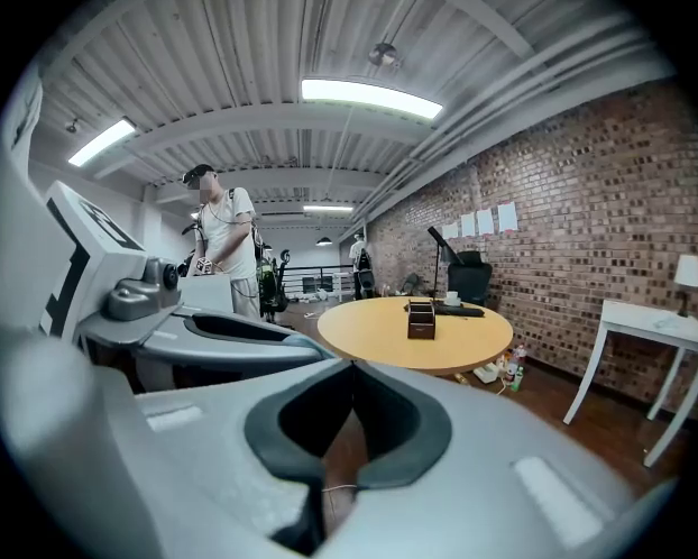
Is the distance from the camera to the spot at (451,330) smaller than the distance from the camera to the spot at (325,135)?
yes
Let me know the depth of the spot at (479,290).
1.51m
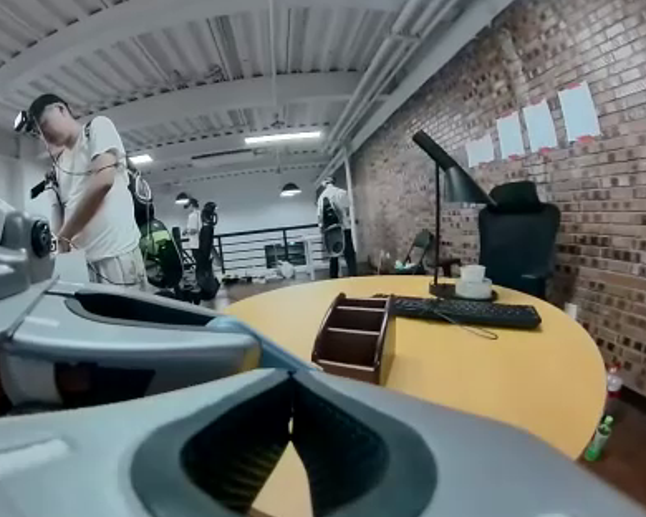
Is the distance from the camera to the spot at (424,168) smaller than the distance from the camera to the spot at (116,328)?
no
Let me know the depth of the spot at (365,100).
3.04m
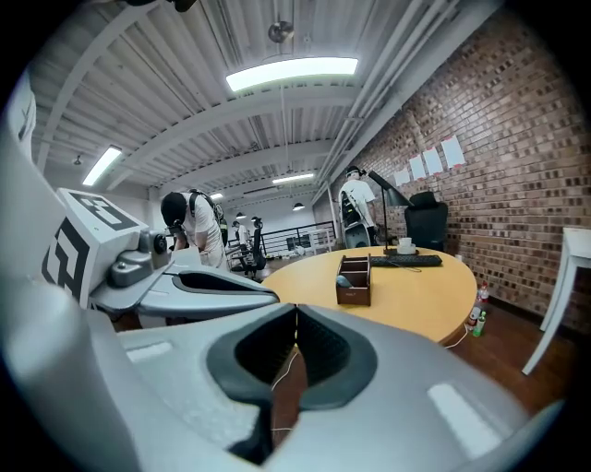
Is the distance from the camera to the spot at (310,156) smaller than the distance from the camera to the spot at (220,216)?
no
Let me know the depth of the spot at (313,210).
4.93m
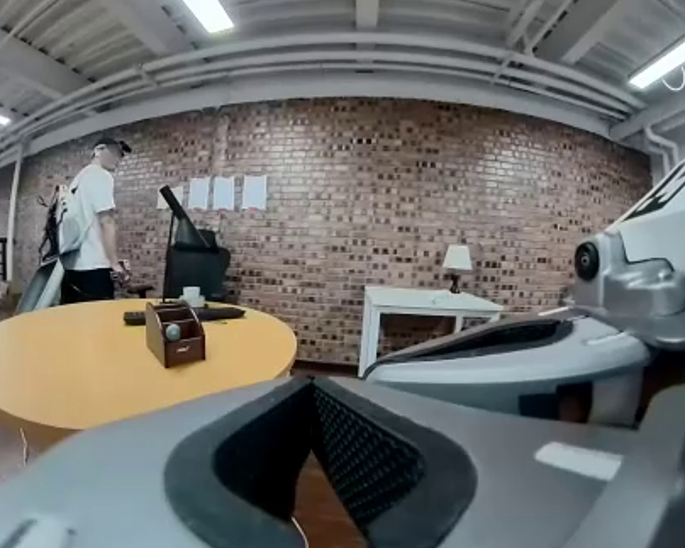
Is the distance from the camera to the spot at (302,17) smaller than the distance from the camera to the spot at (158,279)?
yes
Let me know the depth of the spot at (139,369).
0.44m
